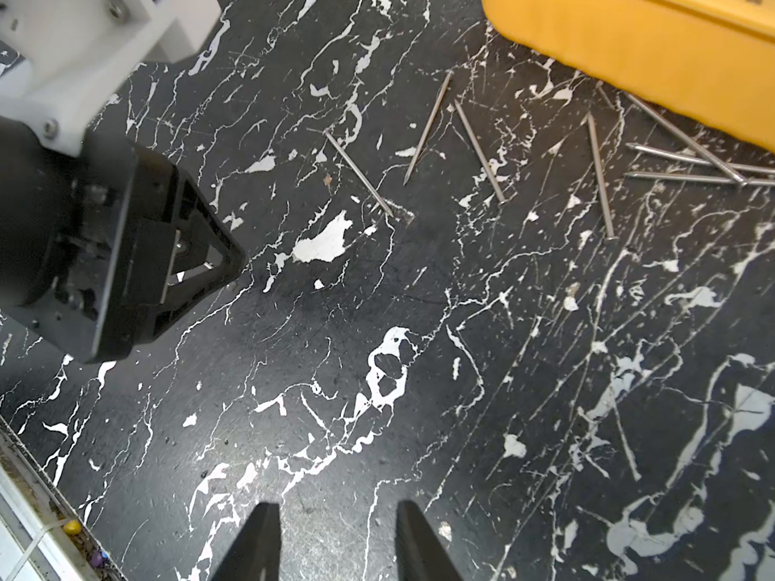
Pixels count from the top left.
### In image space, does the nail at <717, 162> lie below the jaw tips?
No.

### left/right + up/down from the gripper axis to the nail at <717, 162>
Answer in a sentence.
The sideways and vertical offset from the gripper's axis to the nail at <717, 162> is 18.7 centimeters right and 6.1 centimeters up.

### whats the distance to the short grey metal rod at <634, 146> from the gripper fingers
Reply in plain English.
Straight-line range from the fingertips to the short grey metal rod at <634, 146>: 23.1 centimeters.

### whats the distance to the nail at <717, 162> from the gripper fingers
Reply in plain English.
Straight-line range from the fingertips to the nail at <717, 162>: 23.9 centimeters.

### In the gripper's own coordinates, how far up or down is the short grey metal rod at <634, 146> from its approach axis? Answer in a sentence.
In the gripper's frame, the vertical correction needed to align with the short grey metal rod at <634, 146> is 6.7 centimeters up.

